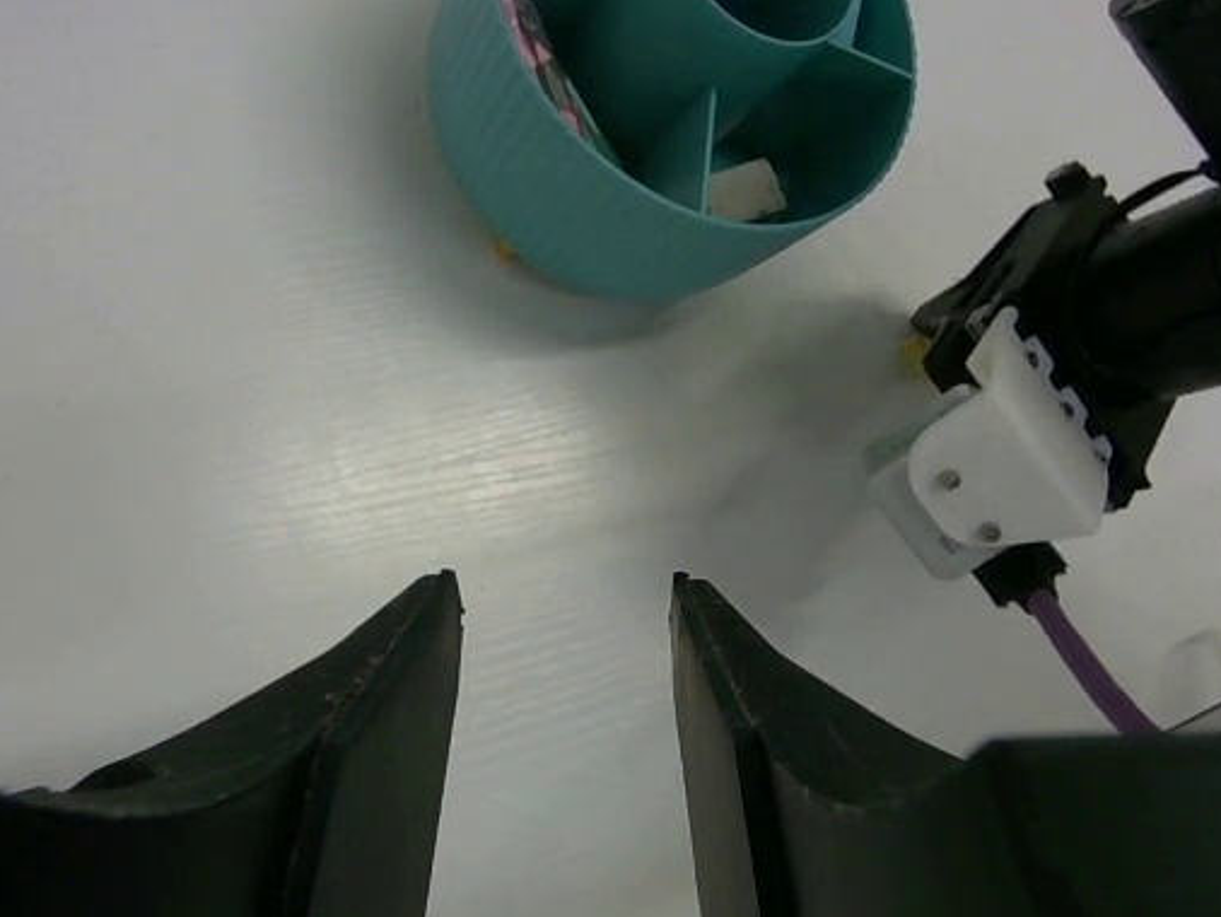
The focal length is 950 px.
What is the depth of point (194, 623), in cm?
28.2
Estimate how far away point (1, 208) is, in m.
0.28
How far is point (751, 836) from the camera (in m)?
0.07
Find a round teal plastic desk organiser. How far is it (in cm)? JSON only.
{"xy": [696, 92], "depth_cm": 27.9}
